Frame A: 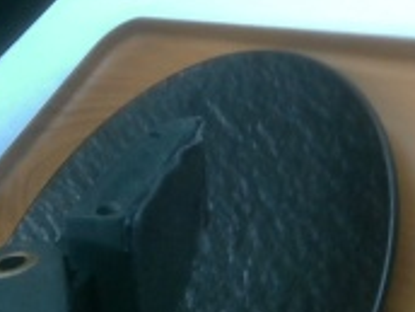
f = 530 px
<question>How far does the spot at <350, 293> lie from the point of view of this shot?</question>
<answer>around 6.4 in</answer>
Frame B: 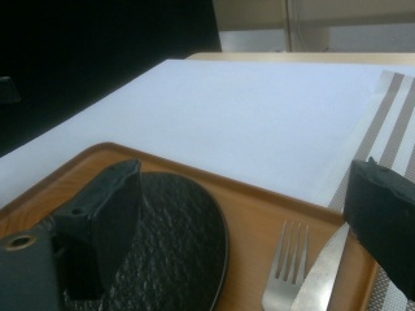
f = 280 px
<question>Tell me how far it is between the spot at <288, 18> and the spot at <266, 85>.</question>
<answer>around 55.2 in</answer>
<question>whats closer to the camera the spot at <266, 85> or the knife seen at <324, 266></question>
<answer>the knife seen at <324, 266></answer>
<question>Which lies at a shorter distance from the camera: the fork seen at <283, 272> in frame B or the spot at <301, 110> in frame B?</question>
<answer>the fork seen at <283, 272> in frame B</answer>
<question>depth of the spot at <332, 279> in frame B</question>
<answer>around 7.0 in</answer>
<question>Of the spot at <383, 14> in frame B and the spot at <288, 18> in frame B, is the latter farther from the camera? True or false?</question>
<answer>true</answer>
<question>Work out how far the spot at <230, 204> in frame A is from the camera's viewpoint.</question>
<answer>around 8.9 in</answer>
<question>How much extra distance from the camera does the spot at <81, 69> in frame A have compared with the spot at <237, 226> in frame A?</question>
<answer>around 7.2 in</answer>
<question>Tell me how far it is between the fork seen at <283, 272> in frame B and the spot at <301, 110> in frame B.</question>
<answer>around 9.2 in</answer>
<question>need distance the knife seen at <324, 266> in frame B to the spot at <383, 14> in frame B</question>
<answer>around 62.0 in</answer>
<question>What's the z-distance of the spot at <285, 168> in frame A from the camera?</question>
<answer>around 8.4 in</answer>
